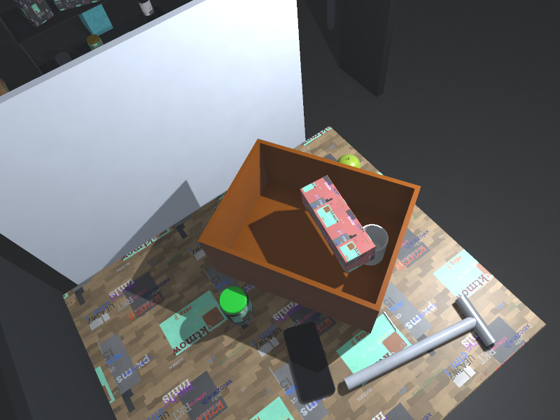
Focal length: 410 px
**How far back from the lens is the hammer seen at (x=427, y=344)? Answer in a sentence.**
I'd say 87.0 cm.

**Is the box seen at (x=338, y=224) at less than 220 cm from the camera?**
Yes.

**what is distance between the hammer seen at (x=427, y=344) and the jar seen at (x=236, y=306)
Answer in a sentence.**
My estimate is 41.3 cm.

**Looking at this photo, is the jar seen at (x=236, y=306) or pixel (x=368, y=156) farther from where the picture was taken? Answer in a sentence.**
Pixel (x=368, y=156) is further.

**The phone seen at (x=309, y=362) and pixel (x=324, y=243): which is further from the camera? Tell me briefly.**
pixel (x=324, y=243)

**What's the additional depth of pixel (x=537, y=58) compared with pixel (x=354, y=203)? Tell me briefly.**
Roughly 130.5 cm farther from the camera.

**Is pixel (x=553, y=397) more than 300 cm from where the picture was taken?**
No.

**Calculate the distance from the phone seen at (x=309, y=362) to the box seen at (x=338, y=224). Tell me briefly.**
Estimated: 30.6 cm.

